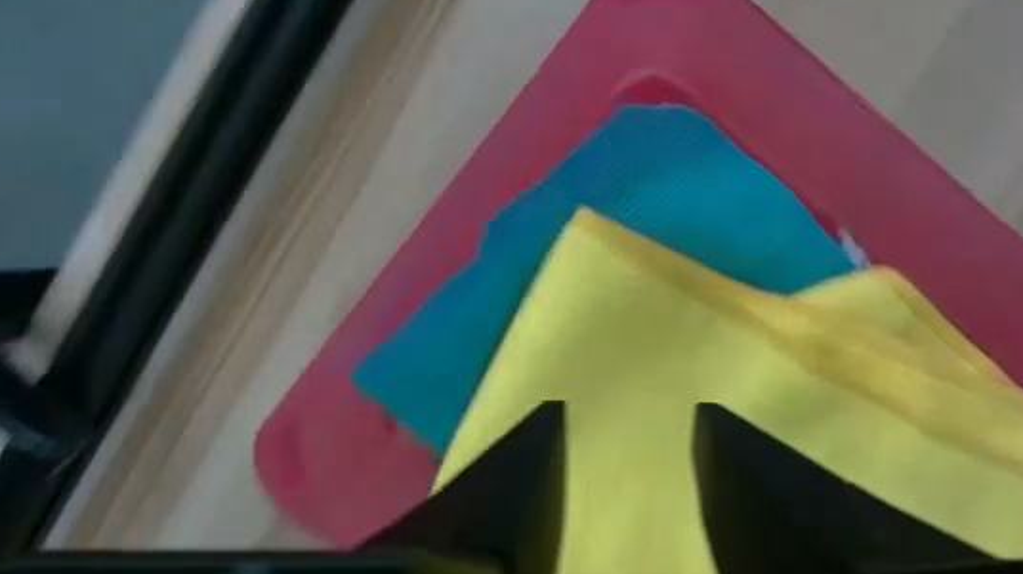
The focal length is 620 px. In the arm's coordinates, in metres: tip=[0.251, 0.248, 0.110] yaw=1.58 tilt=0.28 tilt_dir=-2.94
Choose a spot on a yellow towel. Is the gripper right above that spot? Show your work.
Yellow towel: at (646, 338)
Going straight down, the gripper lands at: (632, 364)
Gap right in the image: about 0.004 m
Gap up in the image: about 0.008 m
Image right, in the arm's axes = (cos(yaw), sin(yaw)) = (cos(1.58), sin(1.58)) = (-0.009, 1.000)
Image up, in the arm's axes = (-sin(yaw), cos(yaw)) = (-1.000, -0.009)
Move = gap right * image right + gap up * image up = 0.004 * (-0.009, 1.000) + 0.008 * (-1.000, -0.009) = (-0.008, 0.004) m
Target = tip + move = (0.251, 0.248) + (-0.008, 0.004) = (0.243, 0.252) m
Distance to move = sqrt((-0.008)^2 + 0.004^2) = 0.009 m
Lined up (within 0.02 m)? 0.009 < 0.02, so yes
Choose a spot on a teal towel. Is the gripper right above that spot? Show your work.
Teal towel: at (659, 170)
Going straight down, the gripper lands at: (632, 364)
Gap right in the image: about 0.010 m
Gap up in the image: about 0.066 m
Image right, in the arm's axes = (cos(yaw), sin(yaw)) = (cos(1.58), sin(1.58)) = (-0.009, 1.000)
Image up, in the arm's axes = (-sin(yaw), cos(yaw)) = (-1.000, -0.009)
Move = gap right * image right + gap up * image up = 0.010 * (-0.009, 1.000) + 0.066 * (-1.000, -0.009) = (-0.066, 0.009) m
Target = tip + move = (0.251, 0.248) + (-0.066, 0.009) = (0.185, 0.257) m
Distance to move = sqrt((-0.066)^2 + 0.009^2) = 0.067 m
Lined up (within 0.02 m)? 0.067 >= 0.02, so no
